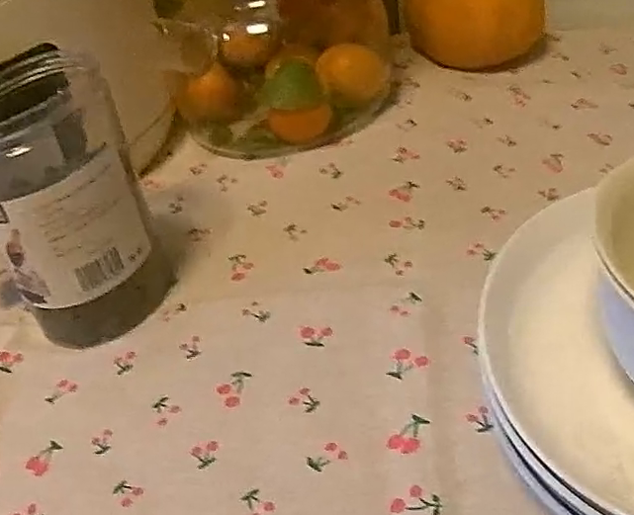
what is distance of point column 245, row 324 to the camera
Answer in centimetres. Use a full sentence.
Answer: The distance from the camera to point column 245, row 324 is 31.0cm.
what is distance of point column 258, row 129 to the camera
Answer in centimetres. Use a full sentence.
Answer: From the viewpoint of this photo, point column 258, row 129 is 42.7cm away.
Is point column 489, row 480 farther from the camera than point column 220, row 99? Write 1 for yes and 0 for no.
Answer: 0
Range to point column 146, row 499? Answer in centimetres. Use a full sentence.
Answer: From the look of it, point column 146, row 499 is 25.0cm from the camera.
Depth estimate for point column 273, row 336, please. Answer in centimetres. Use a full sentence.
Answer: The camera's distance to point column 273, row 336 comes out to 30.2cm.
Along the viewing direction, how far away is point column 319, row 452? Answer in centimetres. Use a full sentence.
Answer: The camera is separated from point column 319, row 452 by 25.1cm.
